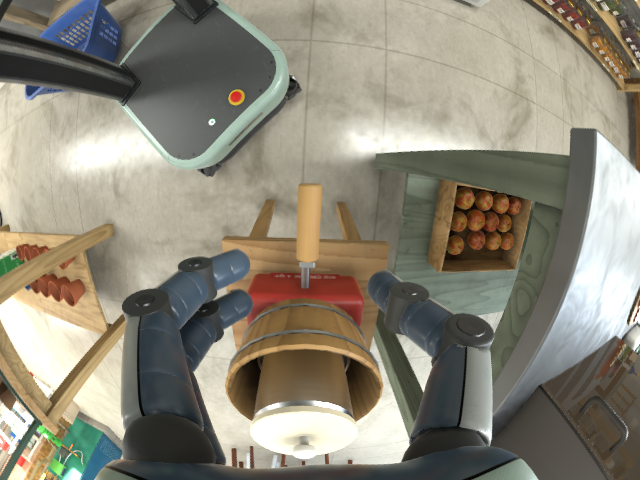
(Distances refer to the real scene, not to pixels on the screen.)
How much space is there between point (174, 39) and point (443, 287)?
1.306m

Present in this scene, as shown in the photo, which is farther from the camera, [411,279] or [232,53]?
[411,279]

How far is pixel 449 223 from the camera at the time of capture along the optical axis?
69.5cm

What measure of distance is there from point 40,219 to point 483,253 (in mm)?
2480

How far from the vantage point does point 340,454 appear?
1.661 m

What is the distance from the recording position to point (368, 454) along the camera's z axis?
1705 millimetres

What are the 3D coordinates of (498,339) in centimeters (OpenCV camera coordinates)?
(26.3, 14.6, 27.7)

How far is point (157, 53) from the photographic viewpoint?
50.4 centimetres

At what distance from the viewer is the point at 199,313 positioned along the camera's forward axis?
3.94 inches

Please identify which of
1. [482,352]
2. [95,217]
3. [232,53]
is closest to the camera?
[482,352]

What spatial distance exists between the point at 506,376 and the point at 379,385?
0.561ft

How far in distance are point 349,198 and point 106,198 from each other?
1.159 m

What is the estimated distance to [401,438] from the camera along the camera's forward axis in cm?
163.2

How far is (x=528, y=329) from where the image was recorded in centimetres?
19.2

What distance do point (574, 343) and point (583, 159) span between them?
0.803ft

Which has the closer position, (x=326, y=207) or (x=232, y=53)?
(x=232, y=53)

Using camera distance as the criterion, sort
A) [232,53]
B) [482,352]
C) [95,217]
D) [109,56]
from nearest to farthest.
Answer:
[482,352] → [232,53] → [109,56] → [95,217]

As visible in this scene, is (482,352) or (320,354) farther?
(320,354)

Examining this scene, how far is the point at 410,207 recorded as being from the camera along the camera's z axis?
0.775 m

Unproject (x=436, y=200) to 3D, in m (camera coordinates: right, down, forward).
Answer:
(0.397, -0.134, 0.771)

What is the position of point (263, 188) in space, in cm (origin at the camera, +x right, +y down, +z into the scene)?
(-21.8, -19.9, 92.5)

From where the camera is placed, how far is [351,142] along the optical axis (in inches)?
34.97

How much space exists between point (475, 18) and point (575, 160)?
1.274 metres
